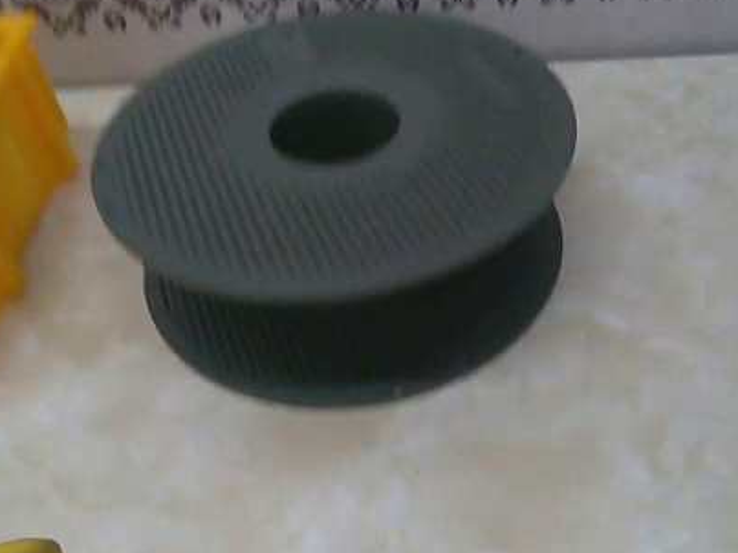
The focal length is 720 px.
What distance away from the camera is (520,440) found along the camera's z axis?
264 mm

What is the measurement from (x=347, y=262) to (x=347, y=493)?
3.28 inches

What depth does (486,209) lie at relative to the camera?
25.8 cm

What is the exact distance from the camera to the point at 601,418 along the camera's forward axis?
0.875ft

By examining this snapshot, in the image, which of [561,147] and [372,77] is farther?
[372,77]

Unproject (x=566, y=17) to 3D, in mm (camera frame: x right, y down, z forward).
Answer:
(121, -158, 436)

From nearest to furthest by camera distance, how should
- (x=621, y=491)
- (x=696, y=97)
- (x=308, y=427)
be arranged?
(x=621, y=491), (x=308, y=427), (x=696, y=97)

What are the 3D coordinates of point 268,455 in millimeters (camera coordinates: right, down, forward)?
(-38, 67, 272)

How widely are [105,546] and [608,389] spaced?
0.19 metres

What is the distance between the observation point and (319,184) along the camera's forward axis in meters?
0.28

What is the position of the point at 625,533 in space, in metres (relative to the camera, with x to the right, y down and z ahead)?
(0.087, 0.087, 0.234)

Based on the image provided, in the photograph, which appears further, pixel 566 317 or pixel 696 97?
pixel 696 97

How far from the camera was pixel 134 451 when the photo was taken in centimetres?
28.0

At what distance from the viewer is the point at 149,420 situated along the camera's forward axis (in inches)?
11.43

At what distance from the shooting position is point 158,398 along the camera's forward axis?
0.975 feet

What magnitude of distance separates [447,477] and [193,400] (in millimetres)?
108

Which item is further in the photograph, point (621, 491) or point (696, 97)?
point (696, 97)

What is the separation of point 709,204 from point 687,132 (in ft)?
0.20

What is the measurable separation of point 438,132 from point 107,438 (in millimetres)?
179

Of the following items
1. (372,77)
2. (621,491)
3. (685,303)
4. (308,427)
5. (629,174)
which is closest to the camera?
(621,491)

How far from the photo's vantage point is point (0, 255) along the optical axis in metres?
0.33

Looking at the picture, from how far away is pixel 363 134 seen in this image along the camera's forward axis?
329 millimetres

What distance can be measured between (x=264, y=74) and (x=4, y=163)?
127 millimetres
